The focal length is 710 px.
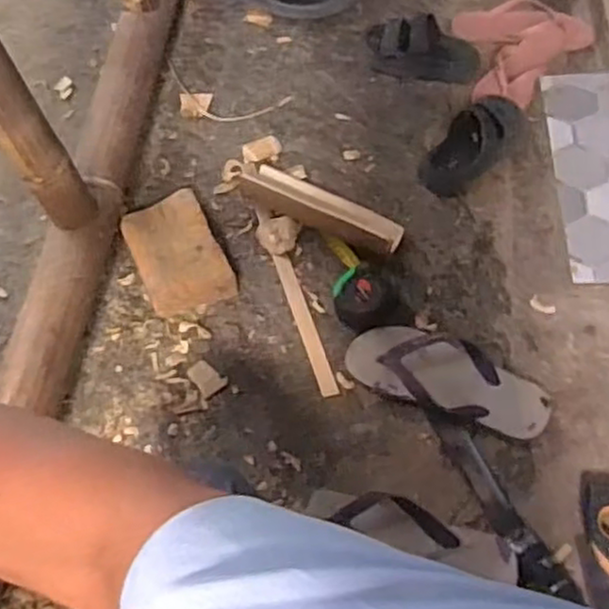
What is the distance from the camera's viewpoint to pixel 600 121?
1.085m

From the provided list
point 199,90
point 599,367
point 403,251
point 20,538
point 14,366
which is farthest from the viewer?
point 199,90

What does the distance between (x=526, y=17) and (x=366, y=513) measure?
85.5 cm

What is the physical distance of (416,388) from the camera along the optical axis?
89.2 centimetres

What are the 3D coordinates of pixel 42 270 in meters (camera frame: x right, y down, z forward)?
(-0.314, -0.041, 0.852)

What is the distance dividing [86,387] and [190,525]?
64.6cm

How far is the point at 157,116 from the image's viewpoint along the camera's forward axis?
1.120 meters

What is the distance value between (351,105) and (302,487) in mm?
611

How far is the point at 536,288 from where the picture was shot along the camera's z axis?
97.9 cm

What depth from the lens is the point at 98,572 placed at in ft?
0.997

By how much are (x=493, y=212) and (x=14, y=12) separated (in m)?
0.845

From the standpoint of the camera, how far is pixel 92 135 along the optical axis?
0.953 metres

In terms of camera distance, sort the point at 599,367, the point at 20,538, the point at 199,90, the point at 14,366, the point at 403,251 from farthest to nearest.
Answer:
1. the point at 199,90
2. the point at 403,251
3. the point at 599,367
4. the point at 14,366
5. the point at 20,538

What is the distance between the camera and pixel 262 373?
2.993 ft

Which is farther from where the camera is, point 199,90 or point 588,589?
point 199,90

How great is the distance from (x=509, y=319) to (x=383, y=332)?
17.6cm

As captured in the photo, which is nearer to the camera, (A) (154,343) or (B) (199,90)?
(A) (154,343)

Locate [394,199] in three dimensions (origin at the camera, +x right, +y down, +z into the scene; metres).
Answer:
(0.130, -0.152, 1.039)

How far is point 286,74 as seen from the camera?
116.0cm

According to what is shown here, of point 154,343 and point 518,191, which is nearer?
point 154,343

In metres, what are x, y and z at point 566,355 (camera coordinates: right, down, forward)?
(0.338, 0.067, 0.920)

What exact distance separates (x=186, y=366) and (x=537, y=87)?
698 mm

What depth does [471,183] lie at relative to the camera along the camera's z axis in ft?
3.433
